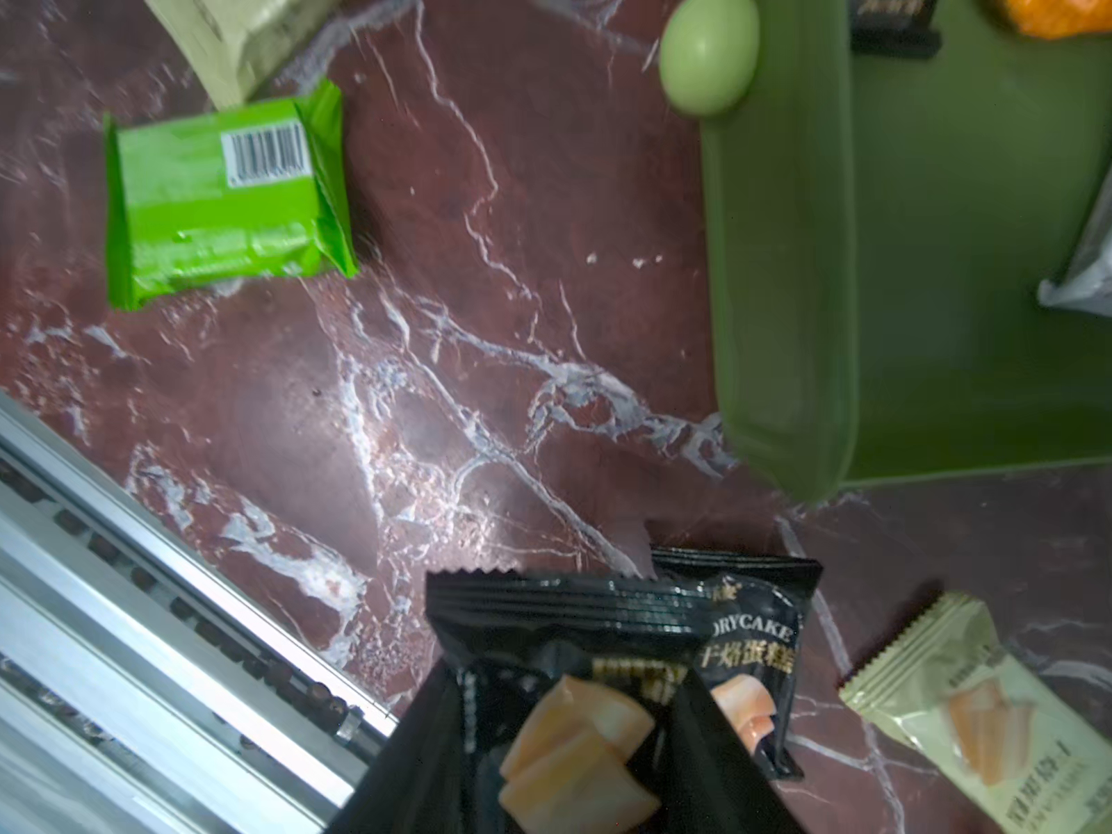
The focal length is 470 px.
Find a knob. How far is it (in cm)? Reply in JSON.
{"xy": [710, 53], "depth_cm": 11.2}
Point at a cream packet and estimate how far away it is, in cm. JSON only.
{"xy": [987, 723], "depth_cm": 14.9}
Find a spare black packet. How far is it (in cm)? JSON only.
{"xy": [757, 635], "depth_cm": 14.8}
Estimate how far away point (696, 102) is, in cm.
11.7
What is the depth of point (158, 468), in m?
0.16
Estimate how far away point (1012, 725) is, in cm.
14.9
